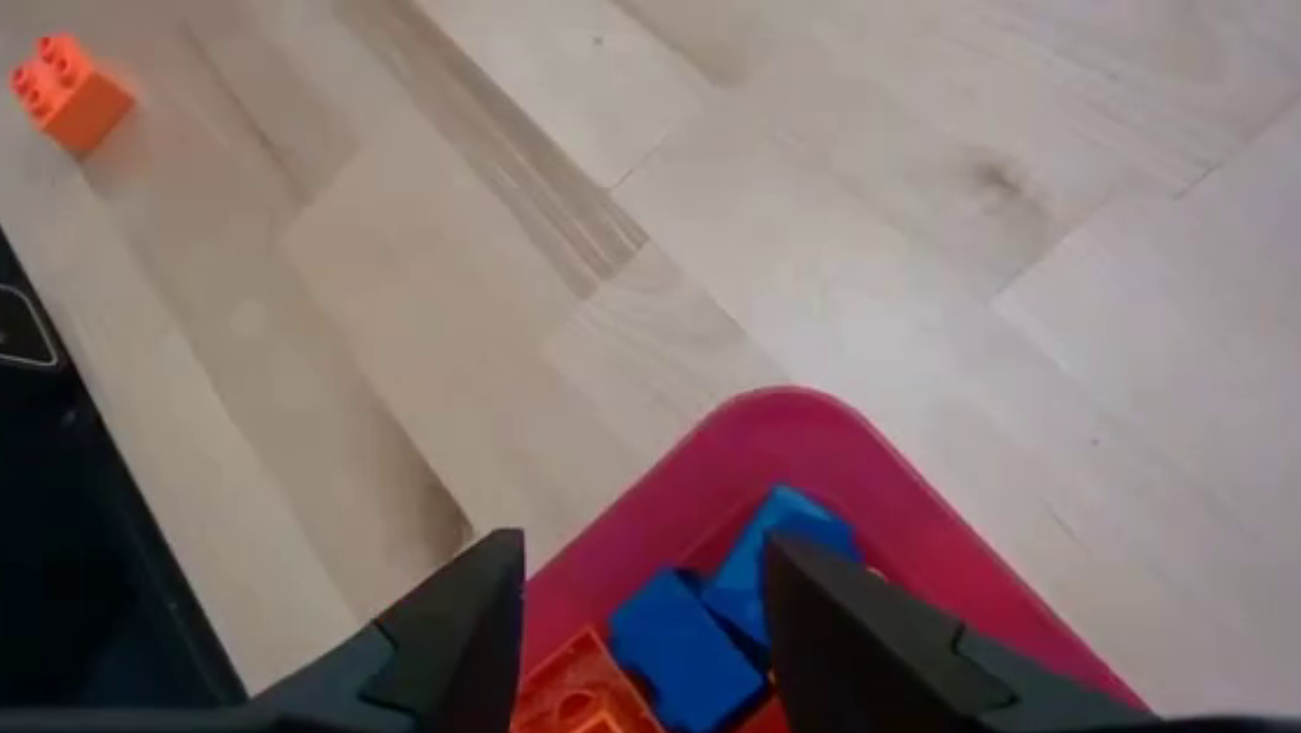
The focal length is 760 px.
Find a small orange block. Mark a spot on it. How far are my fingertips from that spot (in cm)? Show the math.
Where the fingertips would meet: pixel (644, 554), depth ≈ 10.9 cm
Small orange block: pixel (76, 101), depth ≈ 28.8 cm
Ahead = object depth − fingertip depth = 28.8 − 10.9 = 17.9 cm
Right of the fingertips ≈ -20.0 cm
Down from the fingertips ≈ -14.2 cm
Straight-line distance = √(ahead² + right² + down²) = √(17.9² + (-20.0)² + (-14.2)²) = 30.4 cm
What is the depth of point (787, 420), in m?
0.144
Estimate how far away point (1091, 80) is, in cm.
18.8
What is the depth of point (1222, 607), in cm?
16.0
